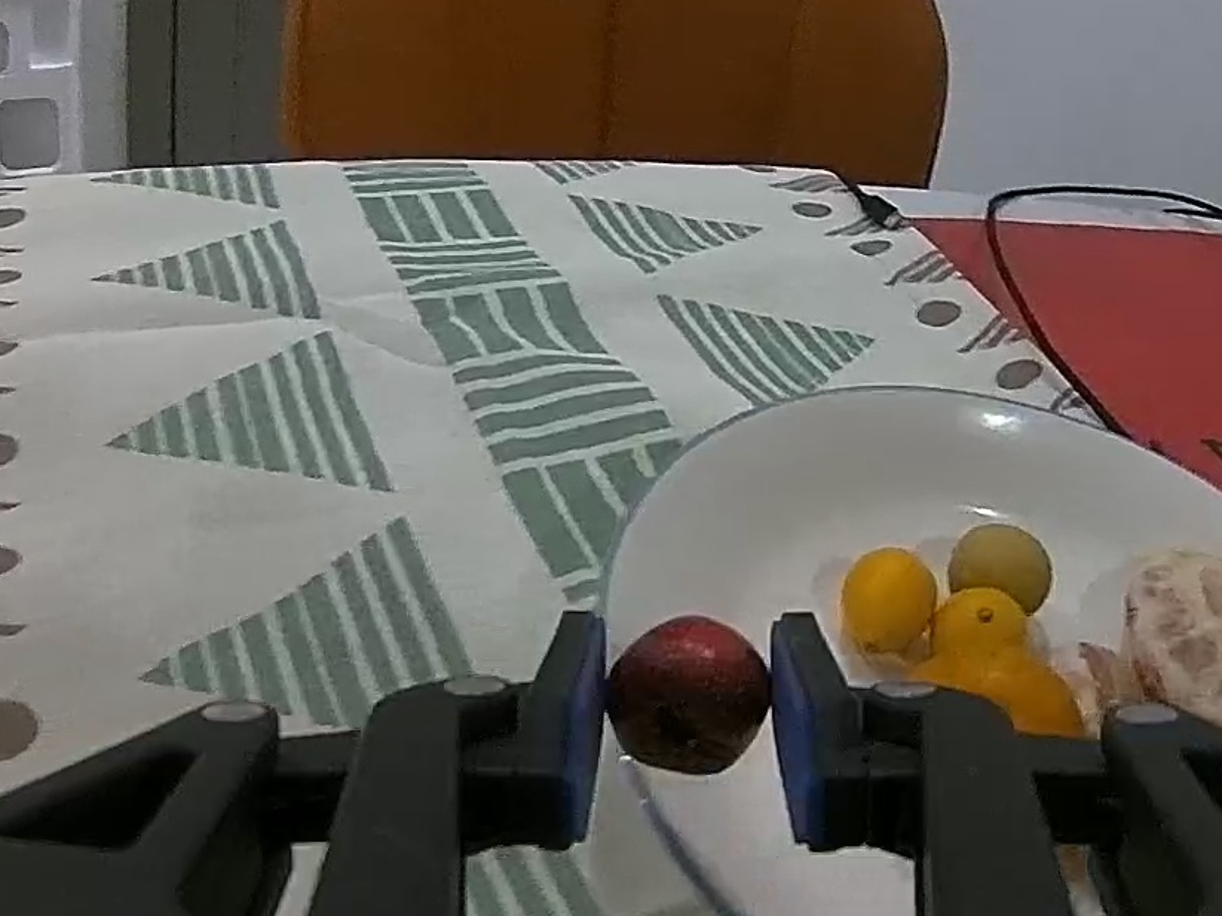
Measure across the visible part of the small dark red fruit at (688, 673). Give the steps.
True span ≈ 1.9 cm
Edge pixels: (688, 616), (688, 774)
Span in the image = 774 - 616 = 158 px
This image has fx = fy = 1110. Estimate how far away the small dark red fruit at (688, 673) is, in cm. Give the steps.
Distance = focal length · true span / span in the image = 1110 · 1.9 / 158 = 13.3 cm
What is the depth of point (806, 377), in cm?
36.3
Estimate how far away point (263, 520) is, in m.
0.257
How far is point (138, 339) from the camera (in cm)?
30.4
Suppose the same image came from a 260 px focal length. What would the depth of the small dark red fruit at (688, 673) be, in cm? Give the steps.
Distance = focal length · true span / span in the image = 260 · 1.9 / 158 = 3.1 cm
